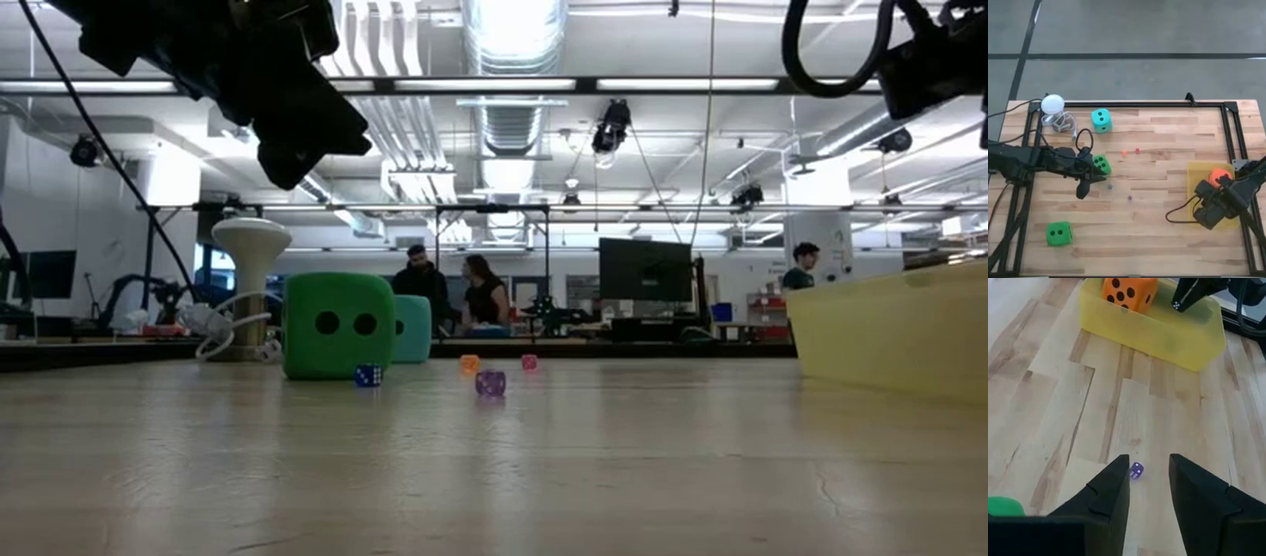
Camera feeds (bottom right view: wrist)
1. tell me up or down in the wrist image to point at the tiny purple die @ (1138, 470)
Down
2. Tool tip moves 80 millimetres along its heading. Still short of the tiny purple die @ (1138, 470) afterwards?
Yes
